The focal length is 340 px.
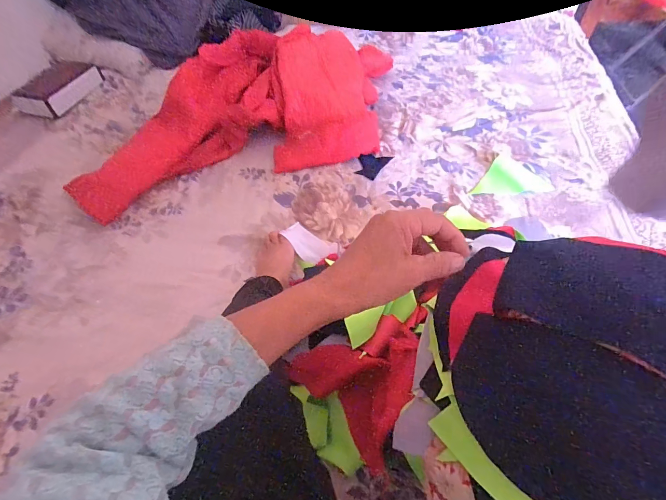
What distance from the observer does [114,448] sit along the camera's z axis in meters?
0.21

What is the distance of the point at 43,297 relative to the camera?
0.65m

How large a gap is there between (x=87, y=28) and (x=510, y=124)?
136.5 centimetres

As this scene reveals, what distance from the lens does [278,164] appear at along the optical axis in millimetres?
874

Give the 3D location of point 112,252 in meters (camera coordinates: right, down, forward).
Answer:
(-0.452, 0.005, 0.702)

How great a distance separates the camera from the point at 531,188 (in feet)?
2.64

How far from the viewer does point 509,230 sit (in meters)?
0.70

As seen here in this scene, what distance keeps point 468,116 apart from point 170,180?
0.82m

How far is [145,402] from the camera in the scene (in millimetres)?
222

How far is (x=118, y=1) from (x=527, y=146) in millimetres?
1364

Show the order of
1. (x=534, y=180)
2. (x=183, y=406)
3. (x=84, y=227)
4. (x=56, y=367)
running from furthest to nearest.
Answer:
(x=534, y=180) > (x=84, y=227) > (x=56, y=367) > (x=183, y=406)

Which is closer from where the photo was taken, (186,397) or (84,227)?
(186,397)

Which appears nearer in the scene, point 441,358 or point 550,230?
point 441,358

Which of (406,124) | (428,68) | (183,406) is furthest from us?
(428,68)

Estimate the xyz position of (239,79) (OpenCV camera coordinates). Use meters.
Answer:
(-0.253, -0.462, 0.926)

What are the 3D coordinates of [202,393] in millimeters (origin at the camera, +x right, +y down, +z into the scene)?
(-88, 96, 231)

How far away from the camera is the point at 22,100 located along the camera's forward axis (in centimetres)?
96.6

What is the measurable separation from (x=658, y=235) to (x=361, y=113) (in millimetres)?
703

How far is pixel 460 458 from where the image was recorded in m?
0.25

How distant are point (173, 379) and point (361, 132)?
2.501 feet

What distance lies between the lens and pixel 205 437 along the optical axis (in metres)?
0.30

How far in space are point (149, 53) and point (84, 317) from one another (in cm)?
99.0

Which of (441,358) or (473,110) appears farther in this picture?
(473,110)
